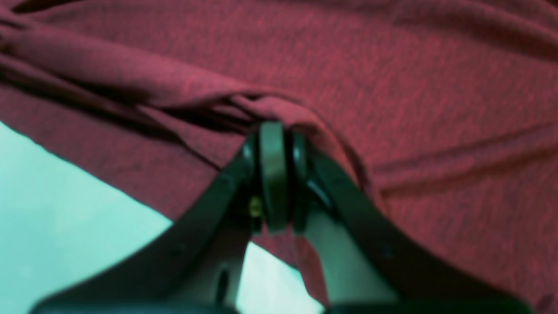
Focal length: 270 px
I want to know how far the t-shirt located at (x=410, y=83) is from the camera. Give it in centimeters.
Approximately 16.2 cm.

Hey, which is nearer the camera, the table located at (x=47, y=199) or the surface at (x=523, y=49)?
The surface at (x=523, y=49) is nearer.

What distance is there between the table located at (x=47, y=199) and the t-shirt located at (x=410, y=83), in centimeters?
I get 26.8 cm.

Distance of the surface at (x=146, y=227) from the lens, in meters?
Around 0.178 m.

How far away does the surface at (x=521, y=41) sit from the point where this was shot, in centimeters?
The camera is 15.3 cm from the surface at (x=521, y=41).

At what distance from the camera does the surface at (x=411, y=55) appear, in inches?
It's 6.4 in away.

